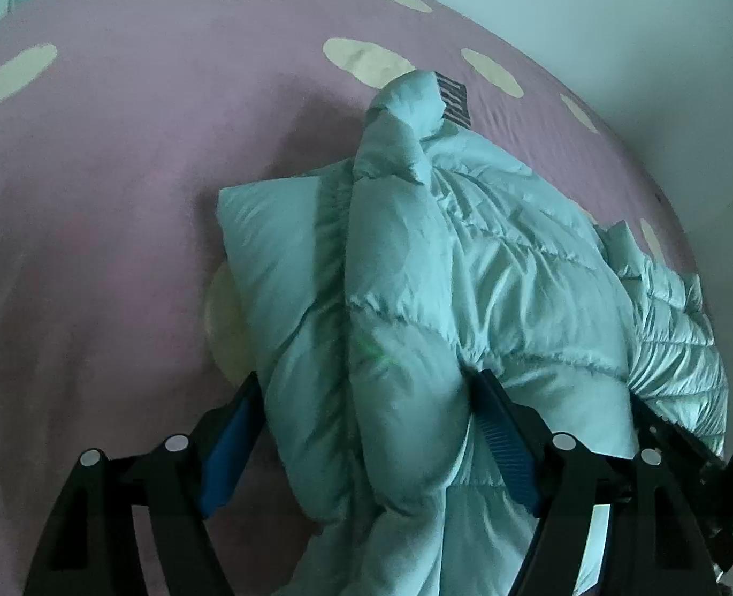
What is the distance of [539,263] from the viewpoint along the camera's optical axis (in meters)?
0.146

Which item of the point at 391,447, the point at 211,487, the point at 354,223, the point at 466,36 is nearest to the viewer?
the point at 211,487

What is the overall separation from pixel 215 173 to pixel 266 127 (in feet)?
0.156

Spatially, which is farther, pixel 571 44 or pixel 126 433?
pixel 571 44

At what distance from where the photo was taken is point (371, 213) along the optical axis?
11.6 cm

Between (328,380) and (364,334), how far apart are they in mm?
19

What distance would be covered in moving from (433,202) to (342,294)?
0.167 ft

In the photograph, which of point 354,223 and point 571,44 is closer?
point 354,223

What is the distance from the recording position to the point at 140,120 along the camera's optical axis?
0.141m

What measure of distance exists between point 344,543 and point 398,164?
5.54 inches

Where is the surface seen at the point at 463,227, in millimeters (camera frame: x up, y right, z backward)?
(31, 42, -138)

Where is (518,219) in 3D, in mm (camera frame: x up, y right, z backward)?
(40, 78, -154)

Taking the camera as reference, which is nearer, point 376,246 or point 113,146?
point 376,246

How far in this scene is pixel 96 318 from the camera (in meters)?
0.102

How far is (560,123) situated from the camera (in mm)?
370

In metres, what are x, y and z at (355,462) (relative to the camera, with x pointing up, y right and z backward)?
(-0.052, -0.004, -0.096)

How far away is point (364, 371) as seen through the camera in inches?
3.83

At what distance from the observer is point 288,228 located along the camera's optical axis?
0.389 feet

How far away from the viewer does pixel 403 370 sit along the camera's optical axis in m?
0.098

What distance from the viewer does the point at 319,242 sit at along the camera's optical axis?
0.120 metres

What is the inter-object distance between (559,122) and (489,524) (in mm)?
495

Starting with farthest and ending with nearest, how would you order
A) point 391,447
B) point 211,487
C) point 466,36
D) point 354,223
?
point 466,36
point 354,223
point 391,447
point 211,487

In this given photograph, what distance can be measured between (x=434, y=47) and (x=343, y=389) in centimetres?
40.4
